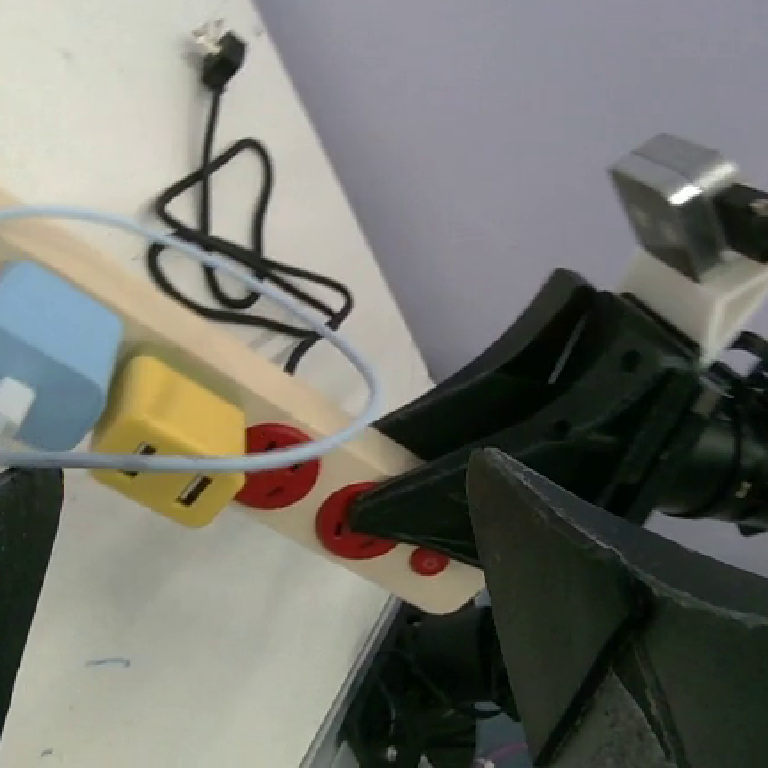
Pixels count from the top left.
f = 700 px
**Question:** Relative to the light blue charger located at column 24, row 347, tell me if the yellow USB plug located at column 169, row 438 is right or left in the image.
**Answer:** right

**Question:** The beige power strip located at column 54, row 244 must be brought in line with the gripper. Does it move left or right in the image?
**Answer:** right

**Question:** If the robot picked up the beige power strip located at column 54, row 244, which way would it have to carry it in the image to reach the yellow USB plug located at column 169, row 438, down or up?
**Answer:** down

